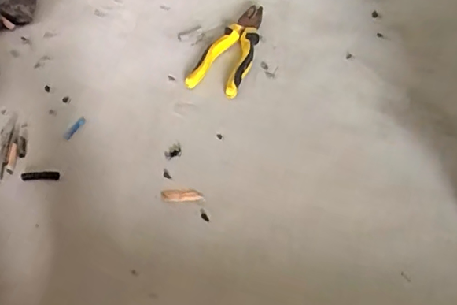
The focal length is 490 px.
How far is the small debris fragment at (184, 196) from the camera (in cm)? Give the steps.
Edges: (161, 196), (202, 196)
Physical size across the view ≈ 4.4 cm
Apparent size = 202 - 161 = 41 px
Depth = focal length × physical size / apparent size = 490 × 4.4 / 41 = 52.6 cm
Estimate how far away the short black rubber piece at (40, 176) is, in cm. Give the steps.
Edges: (20, 176), (60, 175)
Physical size across the view ≈ 4.4 cm
Apparent size = √((60 - 20)² + (176 - 175)²) = 40 px
Depth = focal length × physical size / apparent size = 490 × 4.4 / 40 = 53.9 cm
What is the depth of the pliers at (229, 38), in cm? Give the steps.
Edges: (253, 4), (192, 89)
Physical size across the view ≈ 14.6 cm
Apparent size = √((253 - 192)² + (89 - 4)²) = 105 px
Depth = focal length × physical size / apparent size = 490 × 14.6 / 105 = 68.1 cm
